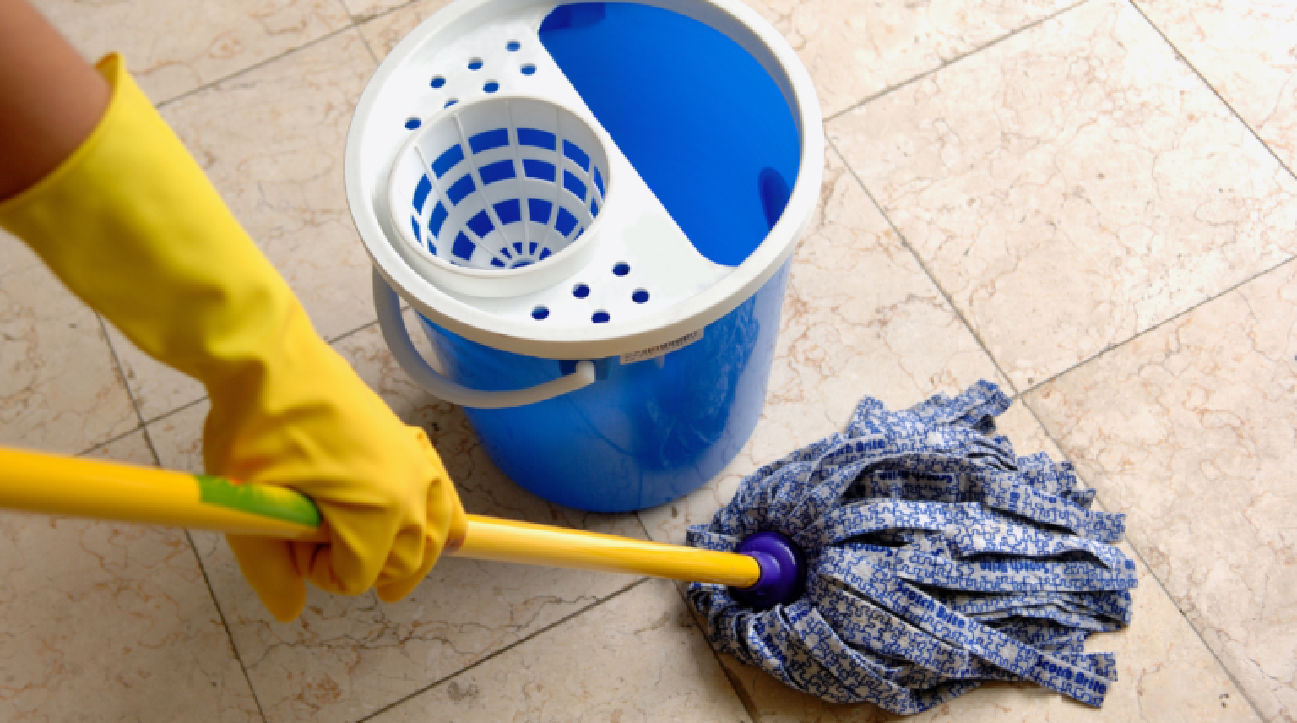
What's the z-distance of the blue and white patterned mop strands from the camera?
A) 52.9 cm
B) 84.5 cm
B
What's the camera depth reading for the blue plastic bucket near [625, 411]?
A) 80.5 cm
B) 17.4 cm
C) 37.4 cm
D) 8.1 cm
A
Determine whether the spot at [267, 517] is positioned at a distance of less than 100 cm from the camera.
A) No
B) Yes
B
